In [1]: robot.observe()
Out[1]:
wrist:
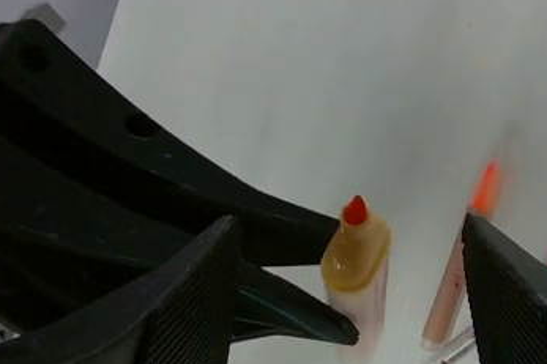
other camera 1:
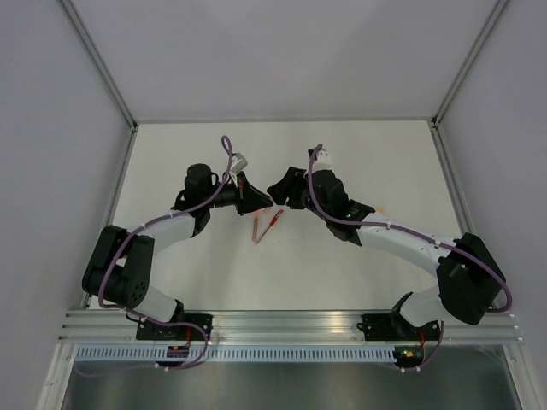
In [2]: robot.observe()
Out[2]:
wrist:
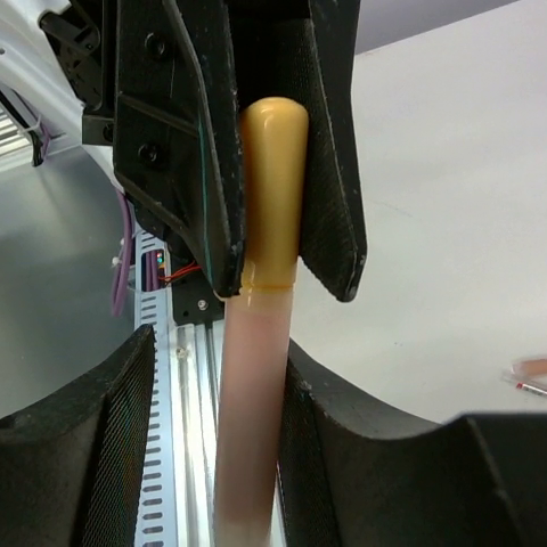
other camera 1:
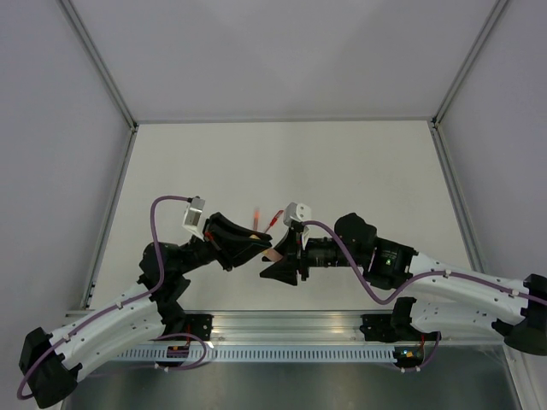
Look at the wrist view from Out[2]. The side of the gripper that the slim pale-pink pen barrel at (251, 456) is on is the right.
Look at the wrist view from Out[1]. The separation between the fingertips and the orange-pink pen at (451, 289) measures 19.5 centimetres.
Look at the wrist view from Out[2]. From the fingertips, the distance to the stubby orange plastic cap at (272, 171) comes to 7.3 centimetres.
